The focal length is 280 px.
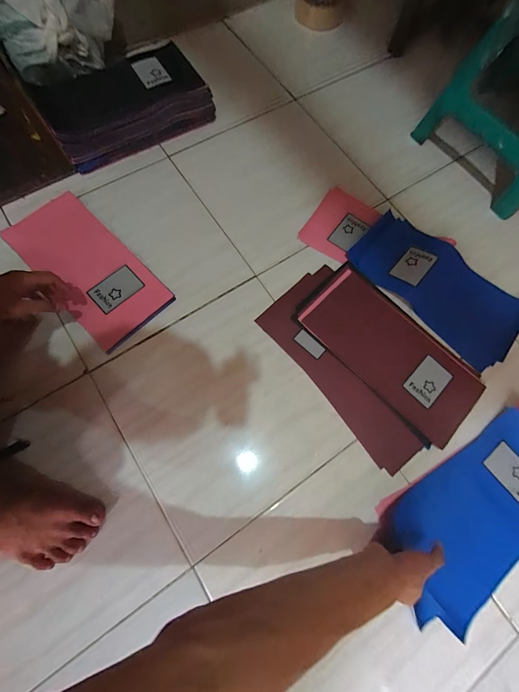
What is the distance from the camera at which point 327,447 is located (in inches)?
21.35

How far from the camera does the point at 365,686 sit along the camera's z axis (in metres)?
0.442

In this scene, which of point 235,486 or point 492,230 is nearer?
point 235,486

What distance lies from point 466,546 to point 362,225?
685 mm

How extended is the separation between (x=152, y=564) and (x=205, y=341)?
0.402 meters

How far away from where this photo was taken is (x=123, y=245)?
2.021ft

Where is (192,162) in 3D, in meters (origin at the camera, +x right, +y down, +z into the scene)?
(-0.173, -0.476, 0.725)

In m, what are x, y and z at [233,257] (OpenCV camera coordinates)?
(-0.060, -0.203, 0.643)

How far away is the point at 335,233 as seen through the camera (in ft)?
2.168

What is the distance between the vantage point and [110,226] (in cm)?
64.5

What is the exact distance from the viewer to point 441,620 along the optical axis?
470 mm

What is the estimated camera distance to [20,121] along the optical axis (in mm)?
545

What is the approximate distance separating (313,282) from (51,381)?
57.2 centimetres

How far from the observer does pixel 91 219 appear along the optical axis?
2.081 feet

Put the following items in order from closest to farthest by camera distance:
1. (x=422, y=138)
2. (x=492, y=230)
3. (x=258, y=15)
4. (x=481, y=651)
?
(x=481, y=651), (x=492, y=230), (x=422, y=138), (x=258, y=15)

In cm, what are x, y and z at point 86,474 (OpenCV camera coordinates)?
(-30.4, 22.6, 49.3)

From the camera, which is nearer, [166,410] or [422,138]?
[166,410]

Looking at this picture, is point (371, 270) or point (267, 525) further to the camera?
point (371, 270)

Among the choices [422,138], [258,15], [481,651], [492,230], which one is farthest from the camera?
[258,15]

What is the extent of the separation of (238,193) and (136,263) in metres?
0.315

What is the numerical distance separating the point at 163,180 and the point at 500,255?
833mm

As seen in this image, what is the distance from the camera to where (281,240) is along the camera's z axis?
0.664 meters
